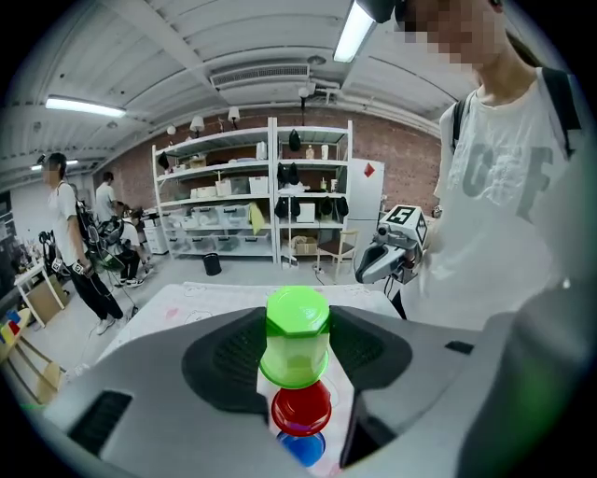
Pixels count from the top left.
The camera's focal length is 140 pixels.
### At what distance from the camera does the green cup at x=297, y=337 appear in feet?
0.3

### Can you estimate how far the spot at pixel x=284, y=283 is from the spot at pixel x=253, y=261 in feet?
2.4

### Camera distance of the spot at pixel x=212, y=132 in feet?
6.5

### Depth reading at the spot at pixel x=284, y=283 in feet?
5.6

